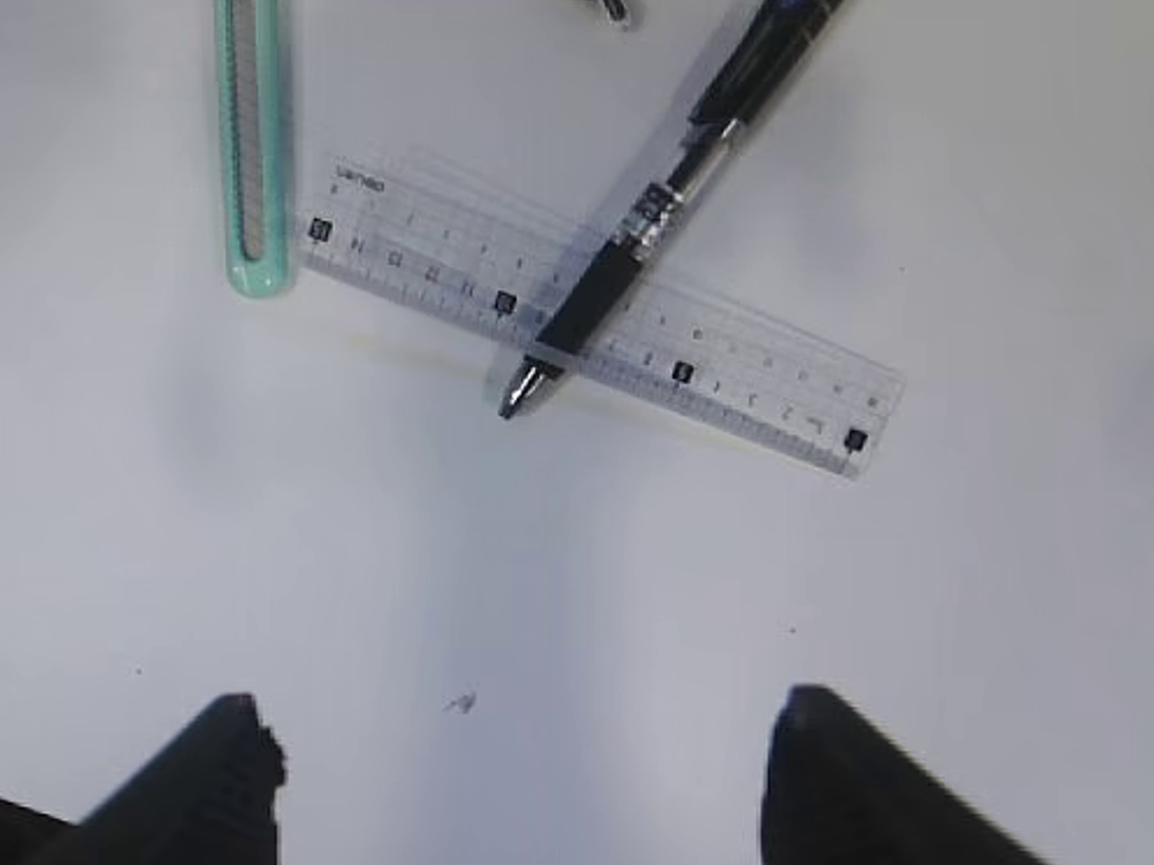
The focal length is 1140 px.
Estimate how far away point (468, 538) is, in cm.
31.5
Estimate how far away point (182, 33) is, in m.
0.306
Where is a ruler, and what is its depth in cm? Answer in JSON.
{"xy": [426, 238], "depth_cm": 29.0}
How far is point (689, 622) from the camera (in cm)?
31.3
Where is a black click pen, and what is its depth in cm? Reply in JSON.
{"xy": [601, 282], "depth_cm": 29.5}
